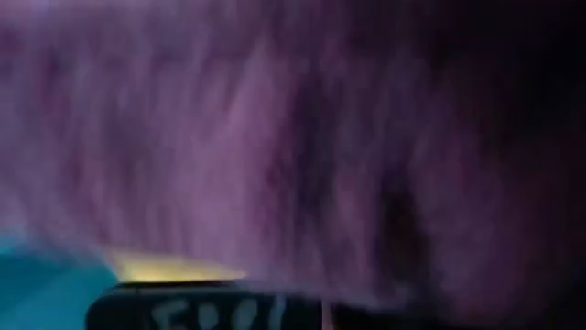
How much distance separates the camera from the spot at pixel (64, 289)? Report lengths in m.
0.294m
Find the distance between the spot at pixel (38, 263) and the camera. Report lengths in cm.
30.5cm
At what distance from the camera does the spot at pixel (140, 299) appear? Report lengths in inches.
1.4in
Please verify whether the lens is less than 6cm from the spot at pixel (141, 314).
yes
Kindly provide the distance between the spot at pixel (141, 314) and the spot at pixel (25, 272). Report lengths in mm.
376mm
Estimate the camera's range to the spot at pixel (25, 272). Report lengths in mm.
298mm
